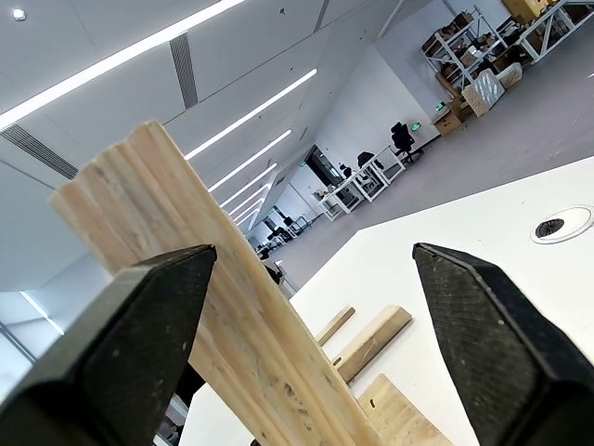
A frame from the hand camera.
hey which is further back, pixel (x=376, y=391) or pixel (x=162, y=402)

pixel (x=376, y=391)

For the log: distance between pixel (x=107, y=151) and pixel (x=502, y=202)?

~44.0 cm

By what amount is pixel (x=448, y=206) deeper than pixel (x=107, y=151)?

~39.4 cm

